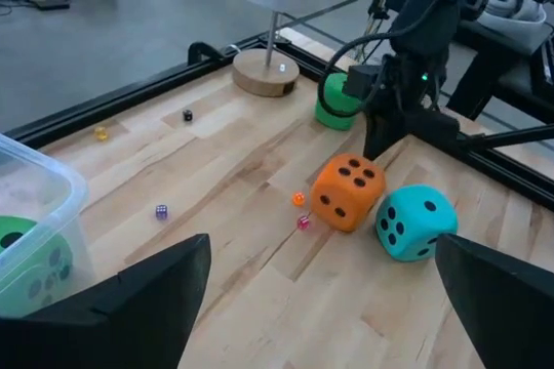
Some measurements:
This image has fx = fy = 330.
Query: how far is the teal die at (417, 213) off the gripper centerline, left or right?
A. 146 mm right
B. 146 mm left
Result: A.
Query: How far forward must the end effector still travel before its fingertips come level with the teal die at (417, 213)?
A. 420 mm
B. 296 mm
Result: B.
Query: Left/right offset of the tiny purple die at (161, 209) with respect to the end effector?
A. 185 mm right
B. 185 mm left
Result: B.
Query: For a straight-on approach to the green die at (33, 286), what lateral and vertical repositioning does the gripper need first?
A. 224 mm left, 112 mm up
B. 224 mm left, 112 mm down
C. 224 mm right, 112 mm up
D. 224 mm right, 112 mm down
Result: B.
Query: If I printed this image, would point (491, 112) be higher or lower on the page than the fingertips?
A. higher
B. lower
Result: A.
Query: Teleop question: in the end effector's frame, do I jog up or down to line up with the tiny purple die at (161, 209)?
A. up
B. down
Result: B.
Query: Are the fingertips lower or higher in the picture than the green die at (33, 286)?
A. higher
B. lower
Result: A.
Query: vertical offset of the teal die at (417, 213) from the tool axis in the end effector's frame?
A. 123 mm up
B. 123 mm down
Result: B.
